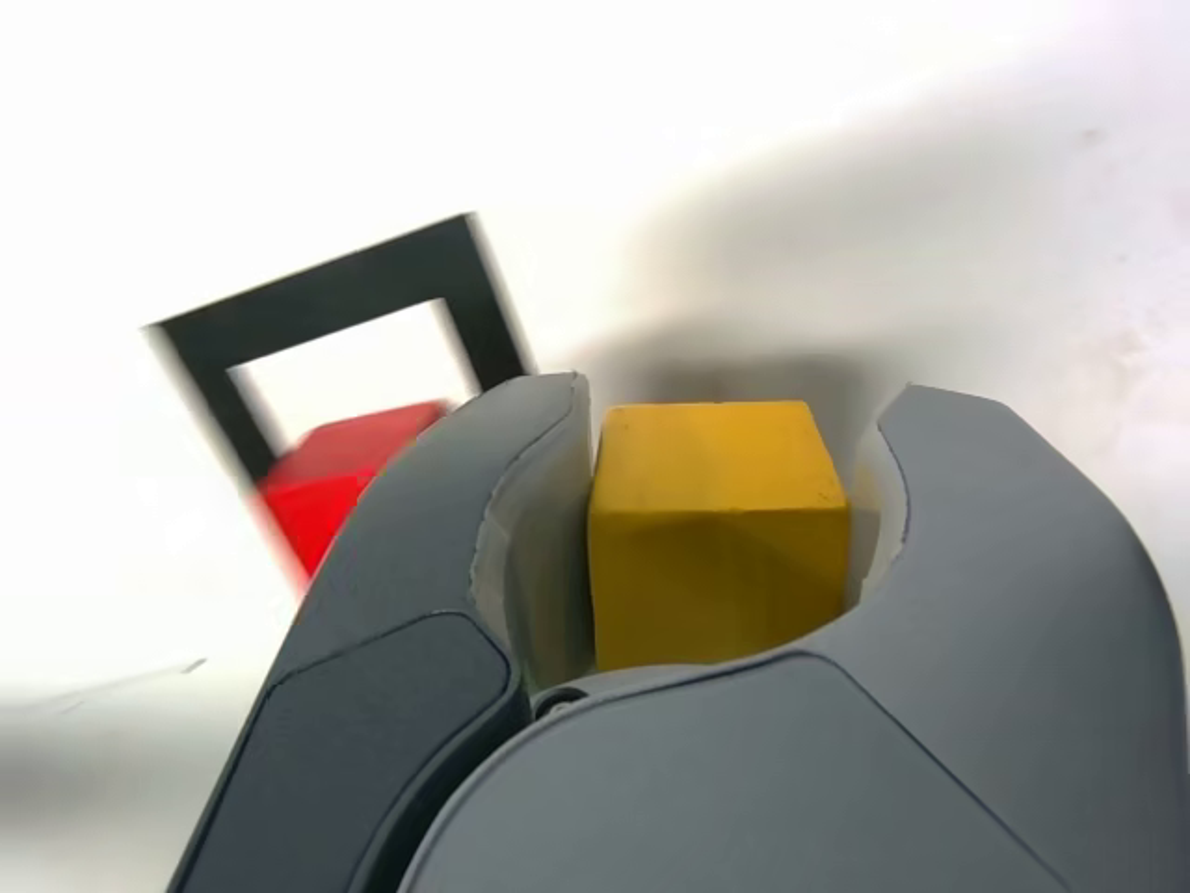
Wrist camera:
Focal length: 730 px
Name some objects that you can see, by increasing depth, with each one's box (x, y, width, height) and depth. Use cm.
1. red cube: [258, 402, 188, 173], 17.7 cm
2. black square frame: [151, 214, 375, 272], 19.2 cm

